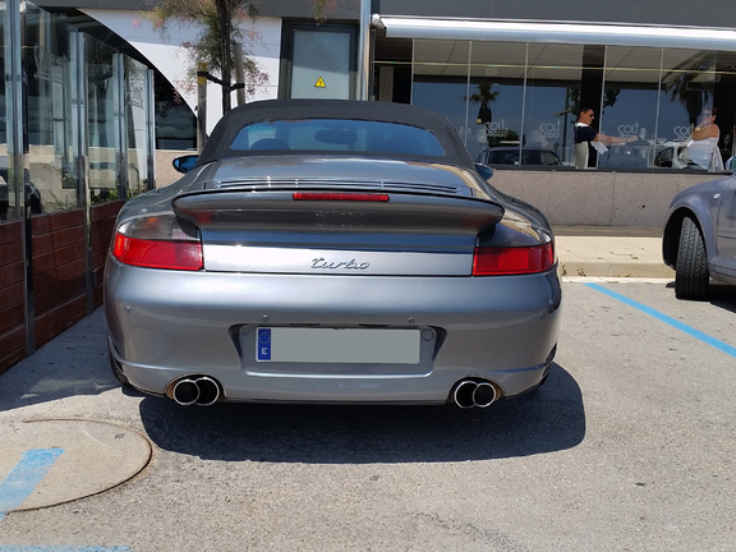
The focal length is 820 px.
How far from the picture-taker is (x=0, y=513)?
9.01 ft

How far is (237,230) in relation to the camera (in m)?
3.09

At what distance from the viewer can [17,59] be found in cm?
450

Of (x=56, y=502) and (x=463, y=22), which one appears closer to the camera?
(x=56, y=502)

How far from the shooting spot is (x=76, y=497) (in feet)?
9.44

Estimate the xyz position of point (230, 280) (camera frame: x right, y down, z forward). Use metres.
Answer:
(-0.51, 0.02, 3.04)

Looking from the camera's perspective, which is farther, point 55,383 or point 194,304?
point 55,383

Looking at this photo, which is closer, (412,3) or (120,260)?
(120,260)

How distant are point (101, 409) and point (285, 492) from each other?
4.24ft

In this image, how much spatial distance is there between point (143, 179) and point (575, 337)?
4641 mm

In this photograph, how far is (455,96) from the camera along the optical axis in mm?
13840

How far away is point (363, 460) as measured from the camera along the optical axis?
3.28m

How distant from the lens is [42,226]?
16.3 ft

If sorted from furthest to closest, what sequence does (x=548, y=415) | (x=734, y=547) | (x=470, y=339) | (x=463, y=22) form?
(x=463, y=22), (x=548, y=415), (x=470, y=339), (x=734, y=547)

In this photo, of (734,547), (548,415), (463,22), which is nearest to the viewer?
(734,547)

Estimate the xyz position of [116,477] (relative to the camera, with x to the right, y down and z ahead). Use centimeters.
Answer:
(-93, 74, 306)

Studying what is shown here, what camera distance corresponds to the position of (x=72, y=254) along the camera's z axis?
5516 millimetres

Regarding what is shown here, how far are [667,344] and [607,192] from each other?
26.6ft

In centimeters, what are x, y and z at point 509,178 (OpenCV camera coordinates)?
(226, -156, 1314)

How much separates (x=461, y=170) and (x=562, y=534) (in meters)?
1.83

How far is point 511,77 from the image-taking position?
13.8m

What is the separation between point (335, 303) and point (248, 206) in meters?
0.47

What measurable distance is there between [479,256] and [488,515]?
0.96m
